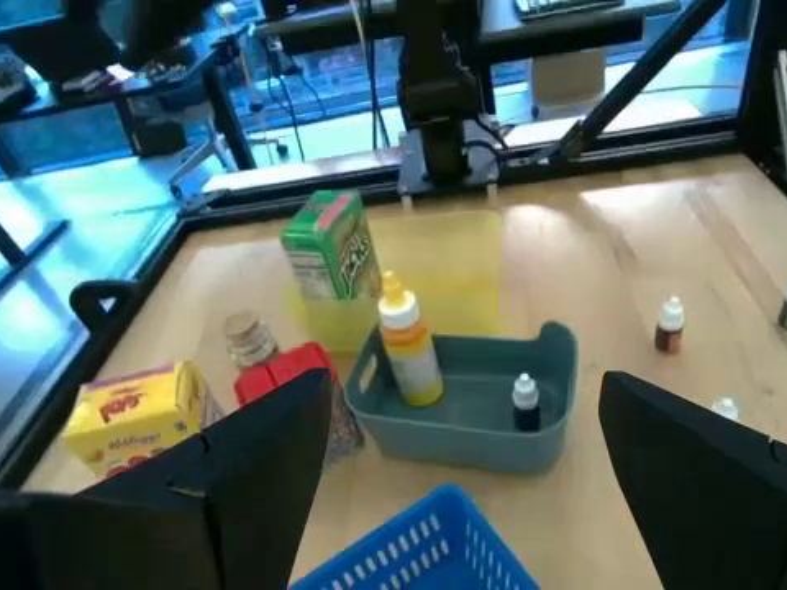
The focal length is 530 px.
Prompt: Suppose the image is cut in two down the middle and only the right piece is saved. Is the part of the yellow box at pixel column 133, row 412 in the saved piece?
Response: no

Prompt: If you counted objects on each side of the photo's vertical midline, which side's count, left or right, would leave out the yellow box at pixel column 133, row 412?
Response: right

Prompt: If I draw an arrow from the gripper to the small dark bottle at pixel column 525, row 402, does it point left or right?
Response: right

